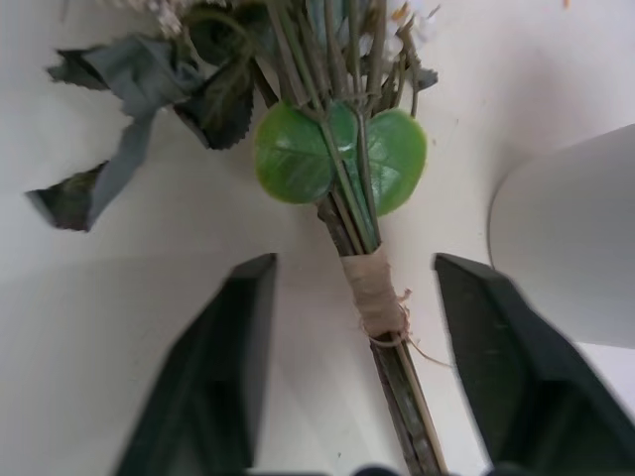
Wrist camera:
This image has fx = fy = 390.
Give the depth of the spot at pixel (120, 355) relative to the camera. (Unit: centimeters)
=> The depth is 11.5 centimeters.
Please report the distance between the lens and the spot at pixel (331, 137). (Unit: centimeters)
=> About 10.8 centimeters from the camera.
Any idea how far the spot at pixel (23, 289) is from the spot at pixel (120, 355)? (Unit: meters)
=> 0.032 meters
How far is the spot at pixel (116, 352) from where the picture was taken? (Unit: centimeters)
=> 11.5 centimeters.
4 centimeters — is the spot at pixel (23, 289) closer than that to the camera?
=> No
